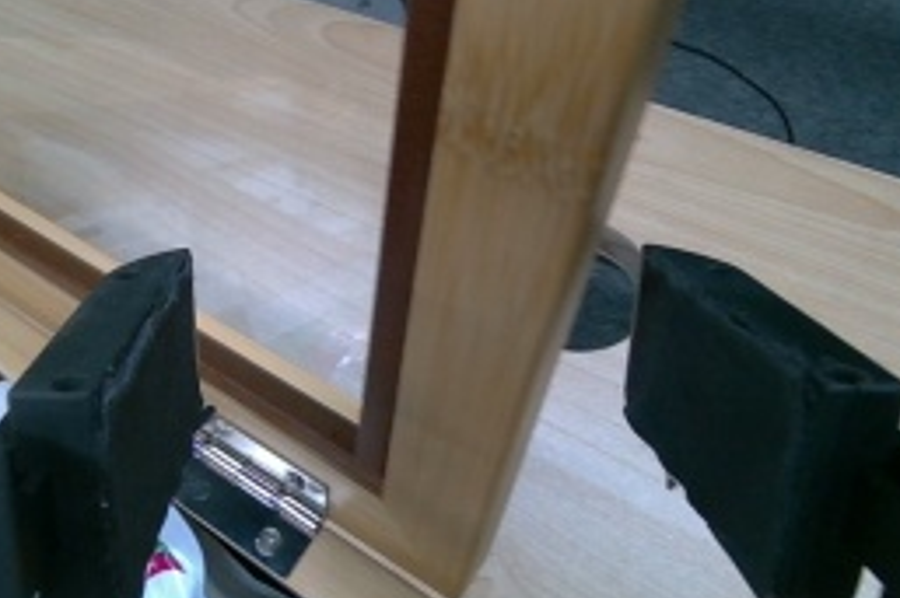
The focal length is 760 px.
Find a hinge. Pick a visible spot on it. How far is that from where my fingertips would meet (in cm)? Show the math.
Where the fingertips would meet: pixel (408, 289), depth ≈ 11.2 cm
Hinge: pixel (250, 494), depth ≈ 14.6 cm
Forward = object depth − fingertip depth = 14.6 − 11.2 = 3.4 cm
Right of the fingertips ≈ -2.8 cm
Down from the fingertips ≈ 4.2 cm
Total distance = √(forward² + right² + down²) = √(3.4² + (-2.8)² + 4.2²) = 6.1 cm
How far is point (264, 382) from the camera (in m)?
0.141
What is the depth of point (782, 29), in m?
1.200
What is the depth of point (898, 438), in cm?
6.7
